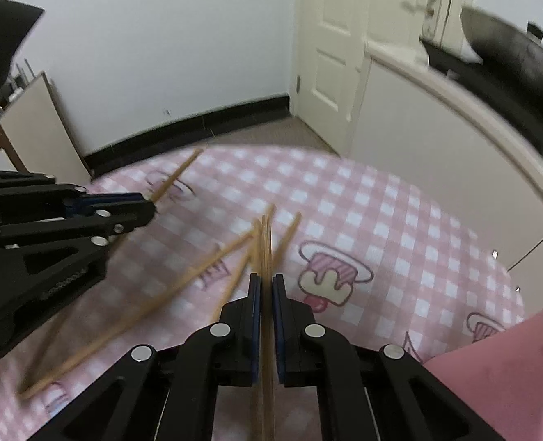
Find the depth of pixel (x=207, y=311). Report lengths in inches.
5.8in.
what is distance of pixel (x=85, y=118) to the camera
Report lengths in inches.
41.1in.
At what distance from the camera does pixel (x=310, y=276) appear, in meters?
0.163m.
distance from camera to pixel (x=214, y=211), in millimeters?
194mm.
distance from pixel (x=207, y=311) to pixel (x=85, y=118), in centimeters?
146.8cm.
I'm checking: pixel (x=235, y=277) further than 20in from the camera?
No.
